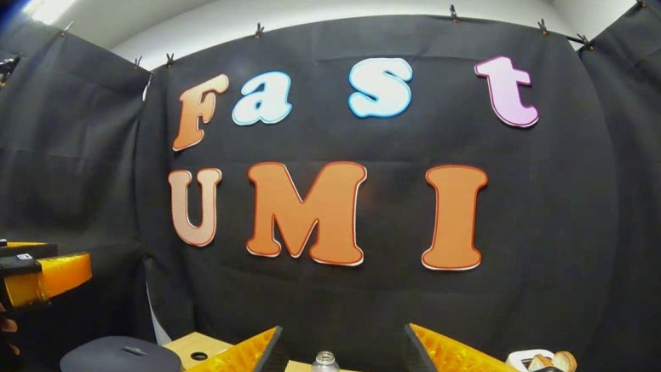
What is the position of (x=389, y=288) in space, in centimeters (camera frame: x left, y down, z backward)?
(-15.8, 31.1, -67.5)

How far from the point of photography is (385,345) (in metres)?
0.65

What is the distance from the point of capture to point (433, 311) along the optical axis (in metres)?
0.63

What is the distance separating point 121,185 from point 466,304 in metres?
1.40

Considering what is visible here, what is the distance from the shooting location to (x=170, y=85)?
1.00m

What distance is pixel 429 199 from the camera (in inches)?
26.74

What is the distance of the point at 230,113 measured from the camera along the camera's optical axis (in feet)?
2.92

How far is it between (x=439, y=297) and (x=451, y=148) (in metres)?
0.46

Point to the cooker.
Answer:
[118,362]

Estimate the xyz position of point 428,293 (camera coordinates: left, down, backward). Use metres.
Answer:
(-0.258, 0.321, -0.642)

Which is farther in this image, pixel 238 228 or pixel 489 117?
pixel 238 228

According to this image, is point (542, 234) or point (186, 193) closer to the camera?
point (542, 234)

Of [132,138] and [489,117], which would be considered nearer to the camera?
[489,117]

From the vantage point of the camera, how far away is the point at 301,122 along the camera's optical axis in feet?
2.65

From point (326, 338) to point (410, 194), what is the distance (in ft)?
1.76

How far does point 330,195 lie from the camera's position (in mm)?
752

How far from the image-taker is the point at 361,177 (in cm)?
73.4

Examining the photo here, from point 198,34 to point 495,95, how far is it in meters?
1.46
